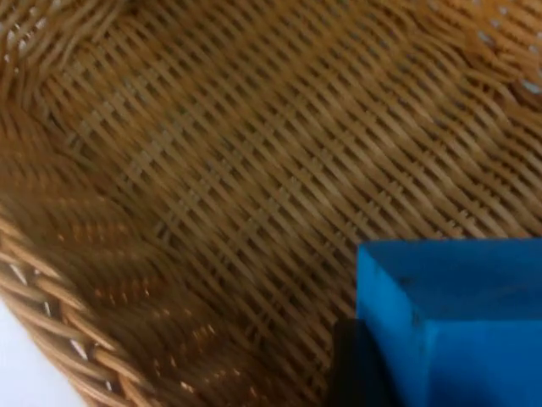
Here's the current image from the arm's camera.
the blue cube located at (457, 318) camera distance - 8.0 centimeters.
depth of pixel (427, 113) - 19.1 centimeters.
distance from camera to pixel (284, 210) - 18.4 centimeters.
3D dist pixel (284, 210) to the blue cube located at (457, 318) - 10.8 centimeters.
